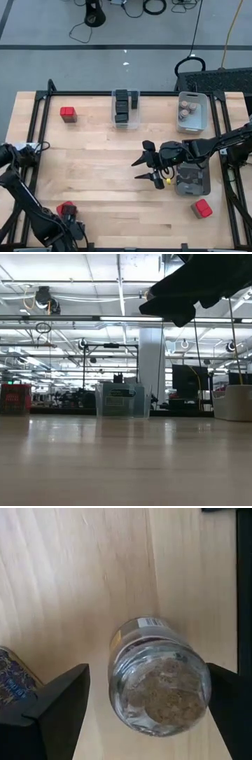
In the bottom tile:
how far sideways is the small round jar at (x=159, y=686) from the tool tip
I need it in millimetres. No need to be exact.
right: 3
